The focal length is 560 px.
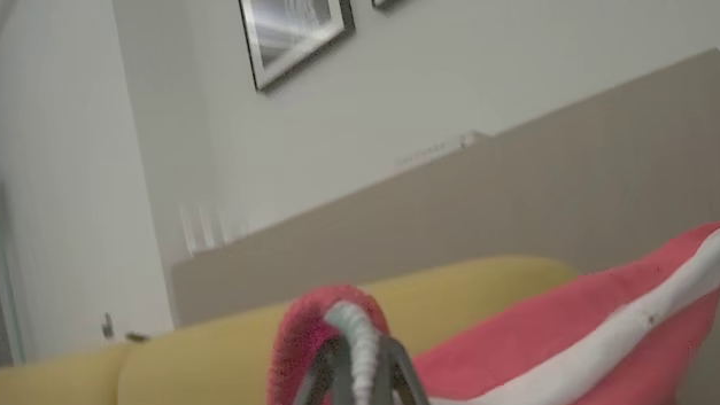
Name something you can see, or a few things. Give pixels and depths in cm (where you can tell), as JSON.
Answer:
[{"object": "beige panel", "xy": [600, 171], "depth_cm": 87.7}, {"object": "garment", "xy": [541, 375]}]

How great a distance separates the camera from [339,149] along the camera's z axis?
1.621 metres

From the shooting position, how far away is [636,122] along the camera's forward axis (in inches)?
33.36

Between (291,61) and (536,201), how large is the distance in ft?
3.254

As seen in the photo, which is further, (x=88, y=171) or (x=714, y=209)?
(x=88, y=171)

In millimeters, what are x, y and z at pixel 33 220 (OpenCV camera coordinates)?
(-1501, 83, 2586)

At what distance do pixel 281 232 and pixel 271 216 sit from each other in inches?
16.85

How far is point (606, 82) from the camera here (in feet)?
3.711

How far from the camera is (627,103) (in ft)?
2.814

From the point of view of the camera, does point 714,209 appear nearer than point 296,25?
Yes

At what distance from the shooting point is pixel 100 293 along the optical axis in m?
2.104

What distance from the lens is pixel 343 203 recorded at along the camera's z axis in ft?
4.097

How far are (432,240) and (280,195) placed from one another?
81.5cm

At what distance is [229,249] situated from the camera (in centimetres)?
155.3

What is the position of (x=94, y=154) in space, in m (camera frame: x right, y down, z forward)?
(-0.958, -0.171, 2.081)

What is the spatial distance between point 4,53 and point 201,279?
1837 millimetres

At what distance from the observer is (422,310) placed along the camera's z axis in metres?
0.726

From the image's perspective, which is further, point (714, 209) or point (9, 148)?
point (9, 148)
